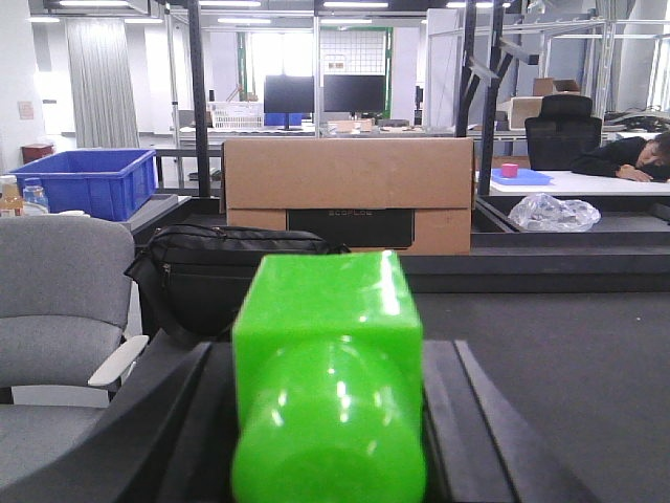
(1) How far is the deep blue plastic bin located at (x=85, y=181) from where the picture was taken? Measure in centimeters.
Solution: 147.0 centimeters
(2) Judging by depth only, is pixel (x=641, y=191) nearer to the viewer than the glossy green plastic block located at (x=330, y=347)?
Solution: no
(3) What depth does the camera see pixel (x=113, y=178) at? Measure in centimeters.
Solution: 147.4 centimeters
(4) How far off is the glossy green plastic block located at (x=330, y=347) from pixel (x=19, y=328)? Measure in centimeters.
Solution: 133.7 centimeters
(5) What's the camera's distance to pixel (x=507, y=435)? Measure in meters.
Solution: 0.077 meters
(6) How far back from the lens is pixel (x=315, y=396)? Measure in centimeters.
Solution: 7.3 centimeters
